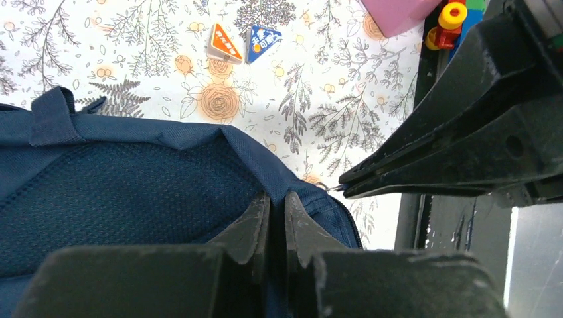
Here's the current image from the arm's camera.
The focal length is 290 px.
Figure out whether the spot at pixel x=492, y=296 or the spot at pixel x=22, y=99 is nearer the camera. The spot at pixel x=492, y=296
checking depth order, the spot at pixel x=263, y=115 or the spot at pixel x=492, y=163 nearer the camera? The spot at pixel x=492, y=163
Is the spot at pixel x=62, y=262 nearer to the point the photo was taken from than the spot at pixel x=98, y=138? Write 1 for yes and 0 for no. 1
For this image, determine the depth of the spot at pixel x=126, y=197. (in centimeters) 16.4 centimeters
